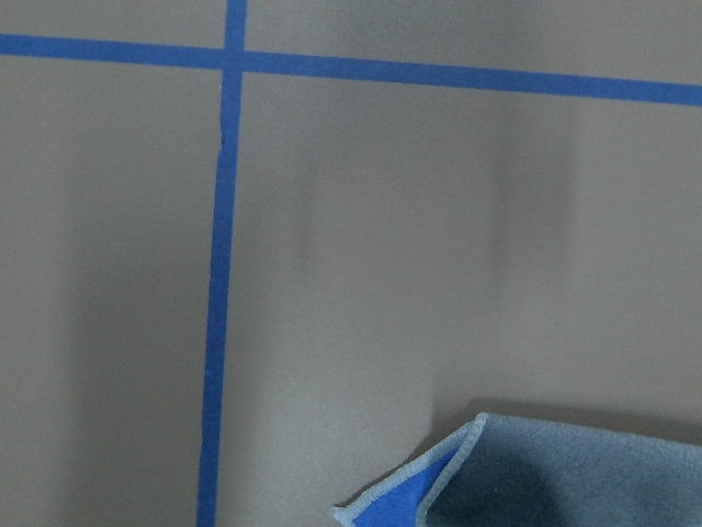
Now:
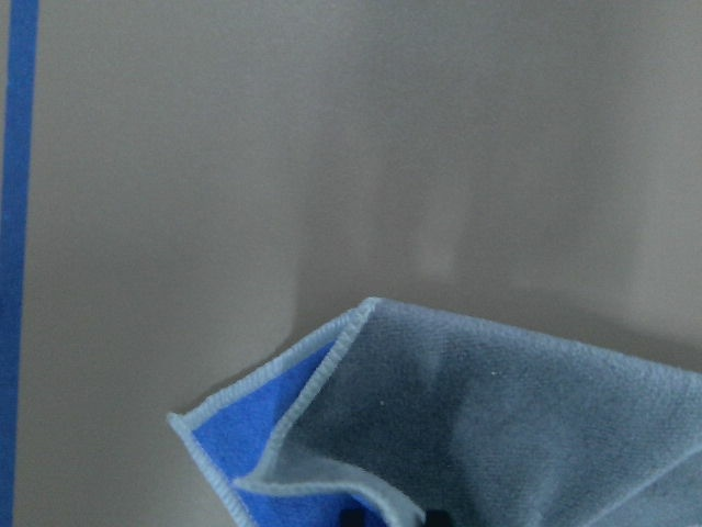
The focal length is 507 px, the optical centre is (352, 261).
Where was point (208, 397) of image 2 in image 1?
[363, 493]
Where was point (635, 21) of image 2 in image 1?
[647, 201]
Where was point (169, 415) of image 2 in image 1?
[333, 509]
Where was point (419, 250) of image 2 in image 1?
[510, 371]
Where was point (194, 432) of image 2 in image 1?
[354, 520]
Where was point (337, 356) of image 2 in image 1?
[460, 458]
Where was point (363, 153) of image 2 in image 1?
[464, 306]
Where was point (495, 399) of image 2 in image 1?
[579, 478]
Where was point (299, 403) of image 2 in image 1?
[432, 494]
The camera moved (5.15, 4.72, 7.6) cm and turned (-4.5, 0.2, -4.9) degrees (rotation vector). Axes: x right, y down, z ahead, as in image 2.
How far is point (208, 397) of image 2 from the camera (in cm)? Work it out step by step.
Match in image 1: (363, 493)
Lens distortion: small
With the camera's turn undone = (363, 493) rotated by (4.5, -0.2, 4.9) degrees = (343, 446)
Shift in x = 343 - 208 = 135 px
Pixels from centre = 343 - 352 = -9 px
Depth = (focal length * move right - pixels from centre * move ahead) / shift = (507 * 5.15 - (-9) * 7.6) / 135 = (2611.05 - (-68.4)) / 135 = 2679.45 / 135 = 19.8 cm
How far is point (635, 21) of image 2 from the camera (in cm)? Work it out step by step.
Match in image 1: (647, 201)
Lens distortion: small
With the camera's turn undone = (647, 201) rotated by (4.5, -0.2, 4.9) degrees = (654, 186)
Shift in y = 186 - 21 = 165 px
Pixels from centre = 186 - 261 = -75 px
Depth = (focal length * move down - pixels from centre * move ahead) / shift = (507 * 4.72 - (-75) * 7.6) / 165 = (2393.04 - (-570)) / 165 = 2963.04 / 165 = 18.0 cm
